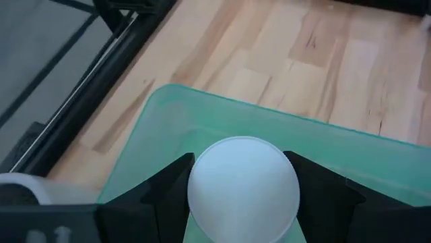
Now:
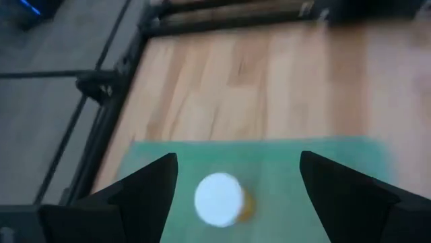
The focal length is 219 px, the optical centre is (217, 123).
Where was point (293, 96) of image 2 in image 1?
[372, 92]
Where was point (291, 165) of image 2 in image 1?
[357, 173]
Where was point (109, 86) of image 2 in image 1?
[135, 12]
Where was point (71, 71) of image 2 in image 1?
[71, 3]
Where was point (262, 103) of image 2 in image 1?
[331, 90]
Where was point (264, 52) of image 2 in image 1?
[342, 32]
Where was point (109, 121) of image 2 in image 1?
[125, 53]
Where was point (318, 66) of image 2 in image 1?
[409, 67]
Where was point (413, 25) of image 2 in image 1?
out of view
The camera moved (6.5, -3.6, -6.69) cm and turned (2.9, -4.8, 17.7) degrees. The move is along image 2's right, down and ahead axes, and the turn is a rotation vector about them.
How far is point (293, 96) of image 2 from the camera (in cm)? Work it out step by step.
Same point in image 1: (372, 92)
Lens distortion: small
Without the rotation = (372, 92) rotated by (-2.9, 4.8, -17.7) degrees = (383, 51)
Disparity in x = 383 - 293 = 90 px
Pixels from centre = 383 - 217 = 166 px
Depth = (focal length * move right - pixels from centre * move ahead) / disparity = (219 * 6.5 - 166 * (-6.69)) / 90 = (1423.5 - (-1110.54)) / 90 = 2534.04 / 90 = 28.2 cm
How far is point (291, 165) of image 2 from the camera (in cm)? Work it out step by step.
Same point in image 1: (357, 173)
Lens distortion: small
Without the rotation = (357, 173) rotated by (-2.9, 4.8, -17.7) degrees = (397, 137)
Disparity in x = 397 - 291 = 106 px
Pixels from centre = 397 - 217 = 180 px
Depth = (focal length * move right - pixels from centre * move ahead) / disparity = (219 * 6.5 - 180 * (-6.69)) / 106 = (1423.5 - (-1204.2)) / 106 = 2627.7 / 106 = 24.8 cm
